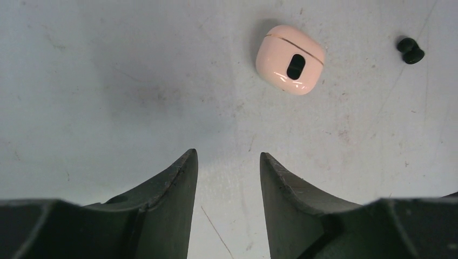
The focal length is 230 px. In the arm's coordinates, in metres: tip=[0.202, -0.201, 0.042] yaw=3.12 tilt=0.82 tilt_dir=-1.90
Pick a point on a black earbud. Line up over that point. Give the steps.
Black earbud: pixel (409, 48)
Spot straight below the gripper: (213, 147)
Offset right in the picture ≈ 0.195 m
Offset up in the picture ≈ 0.087 m
Picture right, in the arm's axes = (cos(yaw), sin(yaw)) = (cos(3.12), sin(3.12)) = (-1.000, 0.022)
Picture up, in the arm's axes = (-sin(yaw), cos(yaw)) = (-0.022, -1.000)
Move = offset right × picture right + offset up × picture up = 0.195 × (-1.000, 0.022) + 0.087 × (-0.022, -1.000) = (-0.197, -0.083) m
Target = tip + move = (0.202, -0.201) + (-0.197, -0.083) = (0.005, -0.284) m
Length of the move = √((-0.197)² + (-0.083)²) = 0.214 m
Lined up before the move (within 0.02 m)? 0.214 ≥ 0.02, so no
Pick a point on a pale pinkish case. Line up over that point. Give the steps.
Pale pinkish case: pixel (290, 59)
Spot straight below the gripper: (213, 147)
Offset right in the picture ≈ 0.053 m
Offset up in the picture ≈ 0.066 m
Picture right, in the arm's axes = (cos(yaw), sin(yaw)) = (cos(3.12), sin(3.12)) = (-1.000, 0.022)
Picture up, in the arm's axes = (-sin(yaw), cos(yaw)) = (-0.022, -1.000)
Move = offset right × picture right + offset up × picture up = 0.053 × (-1.000, 0.022) + 0.066 × (-0.022, -1.000) = (-0.054, -0.065) m
Target = tip + move = (0.202, -0.201) + (-0.054, -0.065) = (0.148, -0.266) m
Length of the move = √((-0.054)² + (-0.065)²) = 0.085 m
Lined up before the move (within 0.02 m)? 0.085 ≥ 0.02, so no
